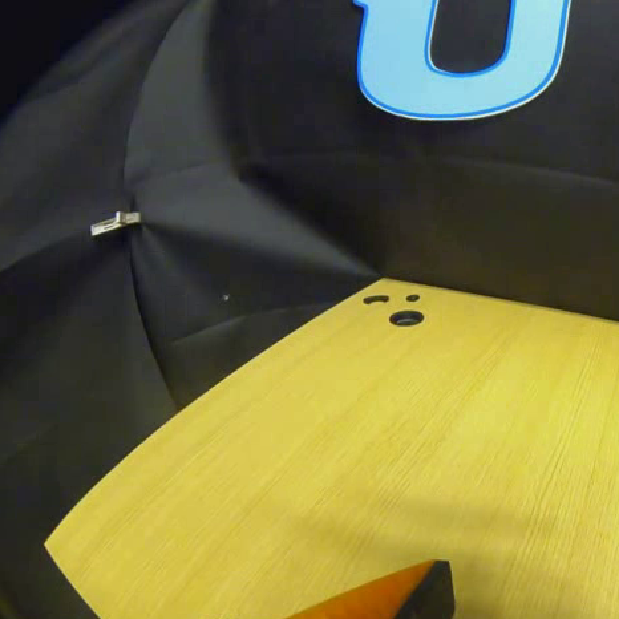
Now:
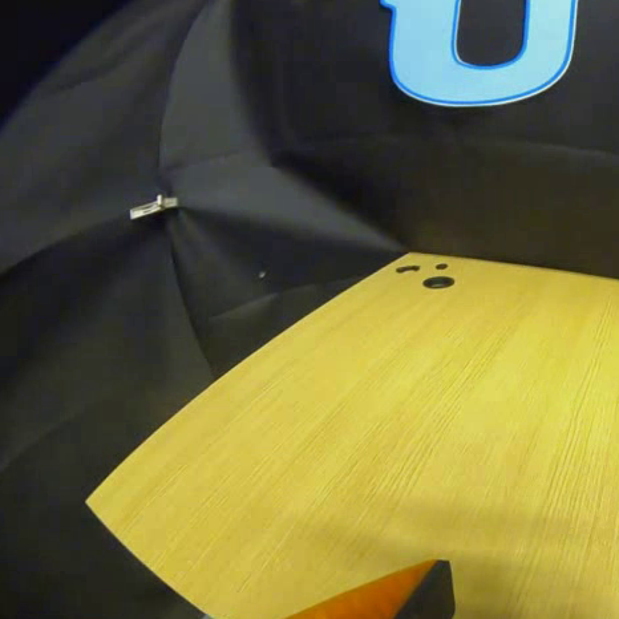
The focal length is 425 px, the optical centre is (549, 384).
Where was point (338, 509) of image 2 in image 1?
[269, 601]
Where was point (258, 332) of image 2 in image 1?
[222, 359]
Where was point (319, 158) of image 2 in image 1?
[287, 174]
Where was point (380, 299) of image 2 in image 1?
[348, 331]
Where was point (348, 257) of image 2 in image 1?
[316, 281]
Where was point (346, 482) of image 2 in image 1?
[278, 571]
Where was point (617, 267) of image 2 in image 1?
[604, 307]
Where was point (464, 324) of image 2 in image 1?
[425, 374]
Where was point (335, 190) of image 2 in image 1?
[303, 209]
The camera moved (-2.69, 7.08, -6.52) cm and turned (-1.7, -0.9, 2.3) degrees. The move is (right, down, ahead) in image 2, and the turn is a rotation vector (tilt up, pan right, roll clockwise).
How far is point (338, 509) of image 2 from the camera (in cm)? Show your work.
Match in image 1: (269, 601)
Lens distortion: too large to triangulate
Depth by eye ≈ 30.0 cm
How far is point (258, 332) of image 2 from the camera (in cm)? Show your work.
Match in image 1: (222, 359)
Lens distortion: too large to triangulate
Depth by eye ≈ 70.6 cm
